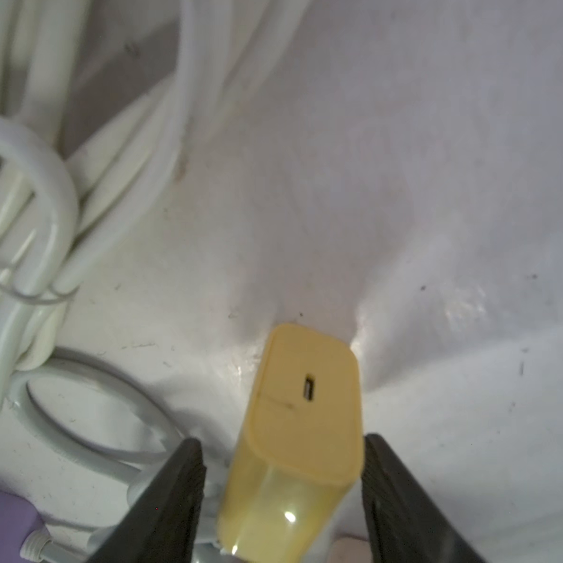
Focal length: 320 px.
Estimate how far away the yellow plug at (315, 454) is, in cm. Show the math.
True size ≈ 2.6 cm
Endpoints: (240, 434), (362, 467)
Size in pixels = √((362 - 240)² + (467 - 434)²) = 126 px
Depth = focal length · true size / size in pixels = 320 · 2.6 / 126 = 6.6 cm
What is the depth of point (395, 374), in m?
0.100
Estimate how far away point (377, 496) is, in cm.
7.6
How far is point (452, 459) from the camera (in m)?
0.111
